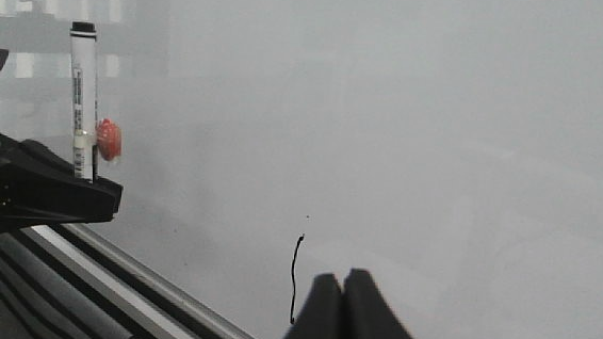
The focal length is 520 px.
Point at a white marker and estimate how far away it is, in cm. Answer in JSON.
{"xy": [83, 36], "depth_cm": 33.1}
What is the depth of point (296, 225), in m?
0.433
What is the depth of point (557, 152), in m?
0.295
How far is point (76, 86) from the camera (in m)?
0.339
